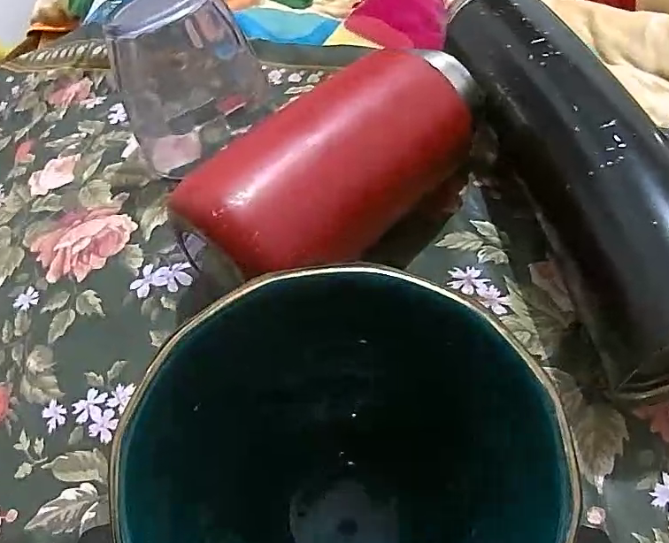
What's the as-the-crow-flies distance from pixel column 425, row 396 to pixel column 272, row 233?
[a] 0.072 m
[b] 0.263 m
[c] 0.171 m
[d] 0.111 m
[a] 0.072 m
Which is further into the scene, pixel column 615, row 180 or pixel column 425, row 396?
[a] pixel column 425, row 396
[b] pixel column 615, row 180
[b] pixel column 615, row 180
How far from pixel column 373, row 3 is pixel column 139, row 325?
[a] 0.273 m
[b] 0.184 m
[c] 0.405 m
[c] 0.405 m
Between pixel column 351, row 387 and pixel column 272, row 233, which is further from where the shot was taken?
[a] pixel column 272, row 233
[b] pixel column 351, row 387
[a] pixel column 272, row 233
